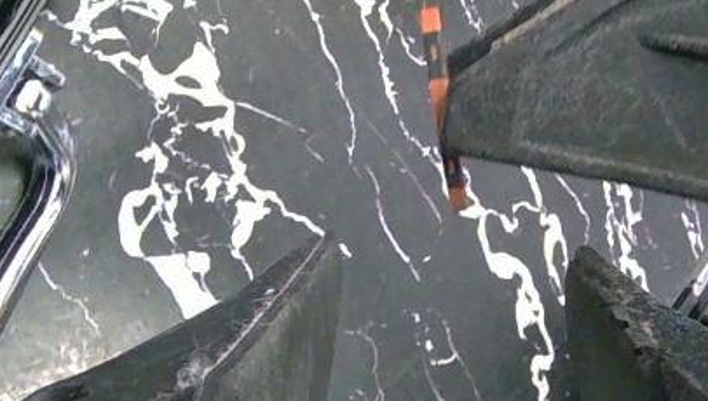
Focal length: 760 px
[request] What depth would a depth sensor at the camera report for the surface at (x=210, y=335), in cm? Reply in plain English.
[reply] Relative to the camera, the surface at (x=210, y=335) sits at a depth of 10.0 cm.
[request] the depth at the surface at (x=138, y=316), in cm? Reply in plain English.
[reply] The picture puts the surface at (x=138, y=316) at a depth of 23.8 cm.
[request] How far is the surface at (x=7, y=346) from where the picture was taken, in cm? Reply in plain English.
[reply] The depth at the surface at (x=7, y=346) is 21.4 cm.
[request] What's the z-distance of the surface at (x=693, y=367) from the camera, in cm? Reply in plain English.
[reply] From where the picture was taken, the surface at (x=693, y=367) is about 8.0 cm away.
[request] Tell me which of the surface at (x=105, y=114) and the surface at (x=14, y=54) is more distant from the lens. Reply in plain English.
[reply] Out of the surface at (x=105, y=114) and the surface at (x=14, y=54), the one further from the camera is the surface at (x=105, y=114).
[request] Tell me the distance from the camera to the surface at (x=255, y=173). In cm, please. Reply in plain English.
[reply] The camera is separated from the surface at (x=255, y=173) by 27.2 cm.
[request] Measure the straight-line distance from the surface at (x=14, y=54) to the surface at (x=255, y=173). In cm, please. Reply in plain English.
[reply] A string stretched from the surface at (x=14, y=54) to the surface at (x=255, y=173) would measure 9.8 cm.
